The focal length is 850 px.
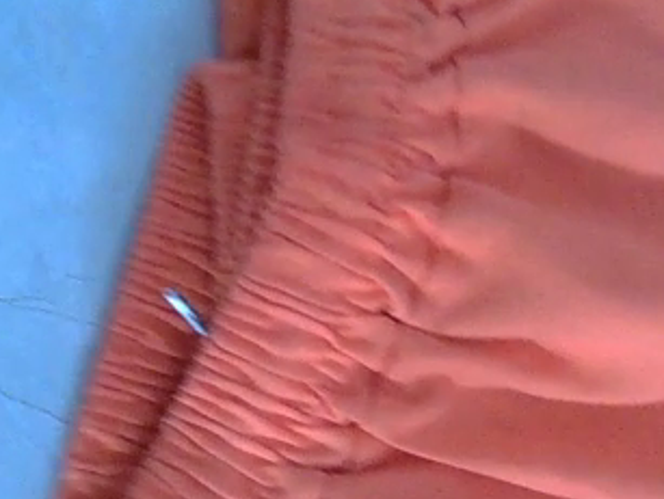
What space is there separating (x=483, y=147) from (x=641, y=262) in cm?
4.3

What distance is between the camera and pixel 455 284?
0.195 metres

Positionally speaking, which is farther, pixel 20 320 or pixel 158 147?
pixel 158 147

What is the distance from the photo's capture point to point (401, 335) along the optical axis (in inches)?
7.69

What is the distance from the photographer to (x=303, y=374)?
19.1 centimetres

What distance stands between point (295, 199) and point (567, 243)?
61 mm

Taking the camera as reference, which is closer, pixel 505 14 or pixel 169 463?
pixel 169 463

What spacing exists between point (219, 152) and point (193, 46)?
34 mm

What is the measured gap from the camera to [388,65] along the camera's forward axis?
0.200m

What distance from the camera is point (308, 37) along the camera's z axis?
199 mm

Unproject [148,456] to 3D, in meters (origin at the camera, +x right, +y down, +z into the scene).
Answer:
(-0.042, 0.048, 0.191)

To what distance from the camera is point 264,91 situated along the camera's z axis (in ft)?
0.669

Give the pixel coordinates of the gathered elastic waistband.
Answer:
(230,387)

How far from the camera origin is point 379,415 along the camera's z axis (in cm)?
19.3

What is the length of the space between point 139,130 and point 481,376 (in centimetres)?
10.1

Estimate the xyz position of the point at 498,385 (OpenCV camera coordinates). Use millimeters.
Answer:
(37, 31, 199)

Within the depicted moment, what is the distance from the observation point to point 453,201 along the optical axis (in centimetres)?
19.7
